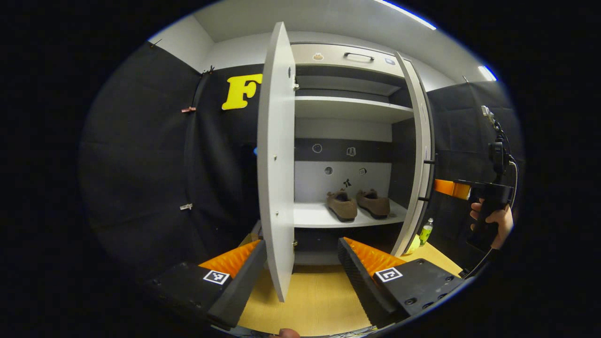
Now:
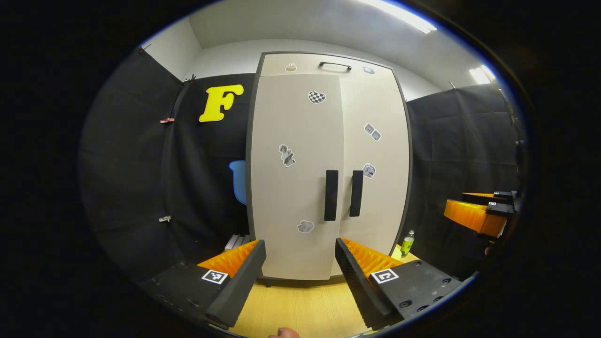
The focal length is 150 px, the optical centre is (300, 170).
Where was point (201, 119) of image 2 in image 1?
[224, 107]
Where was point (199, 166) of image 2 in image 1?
[222, 153]
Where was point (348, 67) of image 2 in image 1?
[371, 58]
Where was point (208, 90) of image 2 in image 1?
[229, 79]
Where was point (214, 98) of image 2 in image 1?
[236, 87]
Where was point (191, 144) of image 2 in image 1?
[214, 132]
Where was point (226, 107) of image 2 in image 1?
[249, 95]
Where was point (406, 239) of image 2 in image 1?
[425, 227]
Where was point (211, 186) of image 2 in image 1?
[235, 173]
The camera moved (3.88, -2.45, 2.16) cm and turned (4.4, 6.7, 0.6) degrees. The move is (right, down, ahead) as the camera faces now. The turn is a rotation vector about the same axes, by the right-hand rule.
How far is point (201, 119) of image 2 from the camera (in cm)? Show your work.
Match in image 1: (224, 107)
Lens distortion: too large to triangulate
Depth by eye ≈ 77.9 cm
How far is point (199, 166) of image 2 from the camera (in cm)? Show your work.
Match in image 1: (222, 153)
Lens distortion: too large to triangulate
Depth by eye ≈ 79.7 cm
